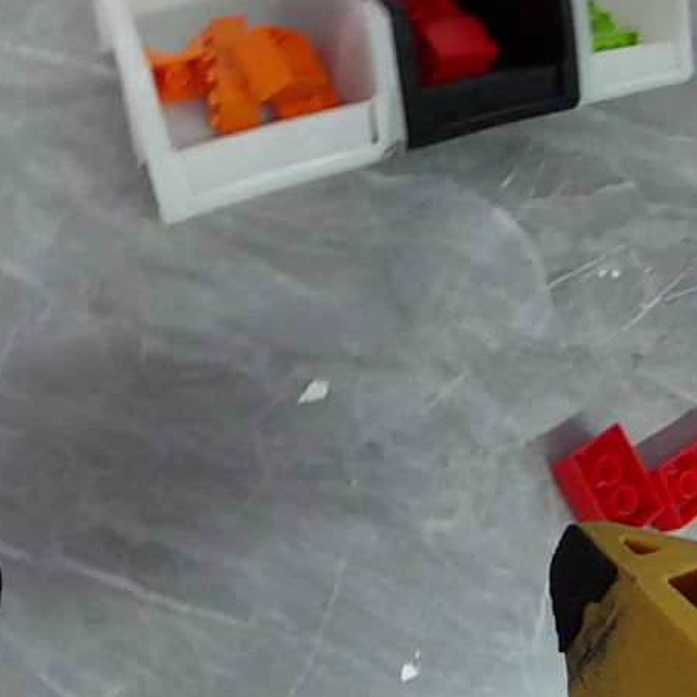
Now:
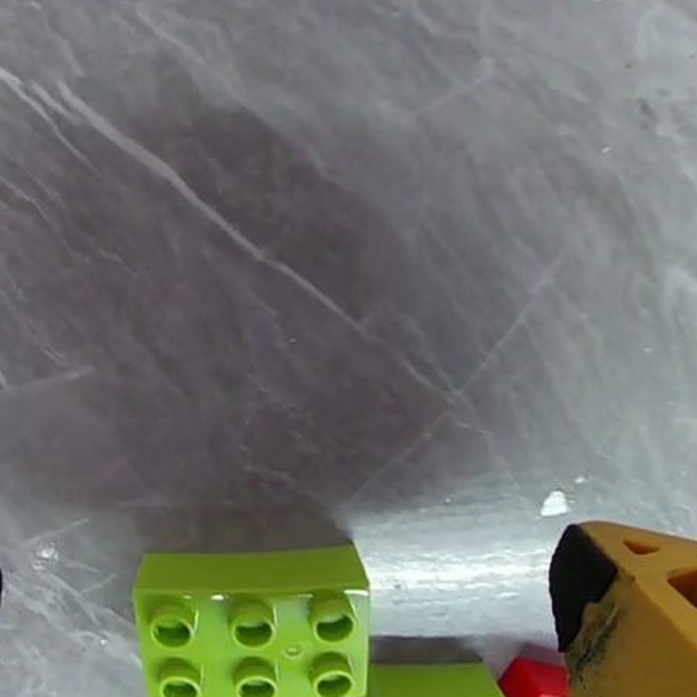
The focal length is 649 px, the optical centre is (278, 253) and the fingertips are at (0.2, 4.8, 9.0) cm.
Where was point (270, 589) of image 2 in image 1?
out of view
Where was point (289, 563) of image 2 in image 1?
out of view
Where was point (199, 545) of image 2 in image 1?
out of view
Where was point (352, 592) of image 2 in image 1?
out of view
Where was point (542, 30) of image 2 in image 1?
[293, 435]
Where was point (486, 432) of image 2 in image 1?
[343, 651]
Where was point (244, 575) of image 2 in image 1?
out of view
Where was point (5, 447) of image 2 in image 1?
out of view
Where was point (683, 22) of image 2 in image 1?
[386, 375]
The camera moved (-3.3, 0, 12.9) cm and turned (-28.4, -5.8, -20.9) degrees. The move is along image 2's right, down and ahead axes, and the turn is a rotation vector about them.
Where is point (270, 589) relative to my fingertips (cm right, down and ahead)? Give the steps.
In image 1: out of view, so can't triangulate
Estimated depth ≈ 11.4 cm
Right of the camera ≈ -0.2 cm
Down from the camera ≈ 6.6 cm
From the fingertips = (right, down, depth) - fingertips = (-0.2, 6.6, 11.4) - (0.2, 4.8, 9.0) = (-0.4, 1.8, 2.4) cm
Between the fingers? no
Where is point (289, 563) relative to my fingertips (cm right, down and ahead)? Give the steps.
In image 1: out of view, so can't triangulate
Estimated depth ≈ 12.7 cm
Right of the camera ≈ 0.2 cm
Down from the camera ≈ 6.6 cm
From the fingertips = (right, down, depth) - fingertips = (0.2, 6.6, 12.7) - (0.2, 4.8, 9.0) = (0.0, 1.8, 3.7) cm
Between the fingers? no
